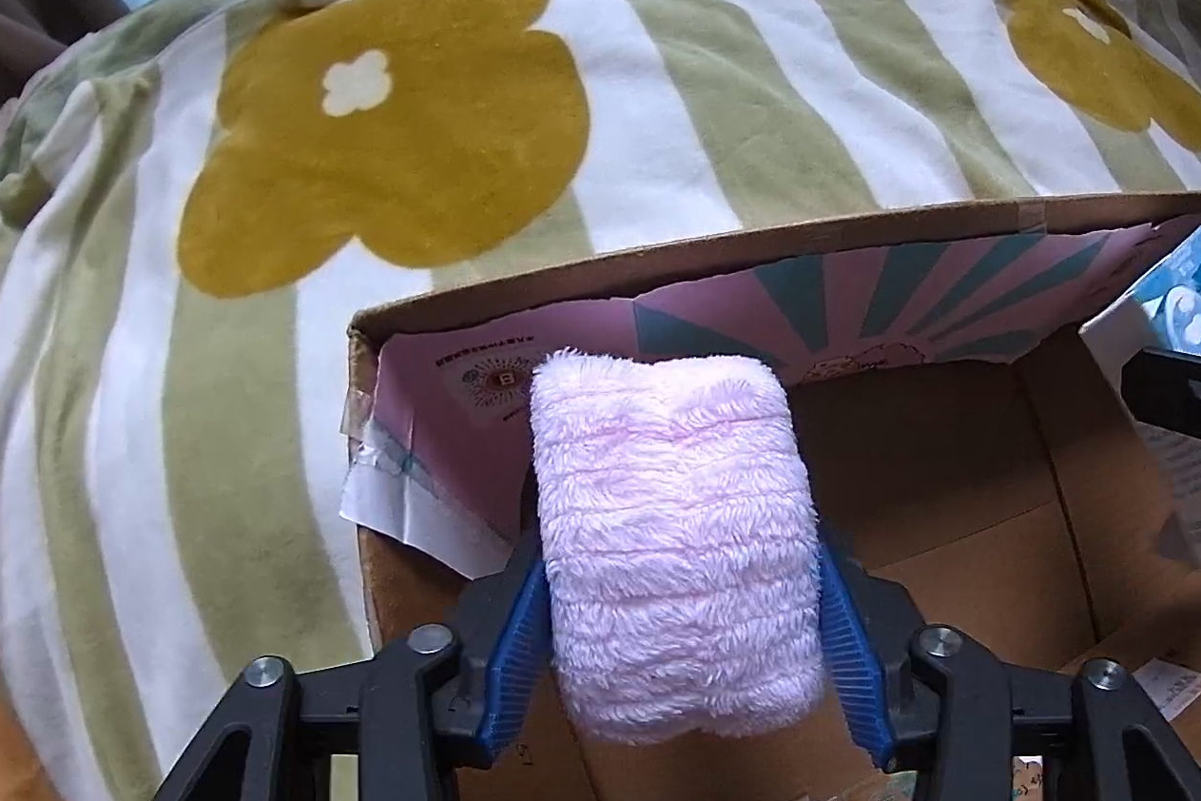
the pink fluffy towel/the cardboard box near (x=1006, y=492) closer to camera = the pink fluffy towel
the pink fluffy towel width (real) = 4.8 centimeters
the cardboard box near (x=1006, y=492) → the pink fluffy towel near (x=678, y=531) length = 17.7 centimeters
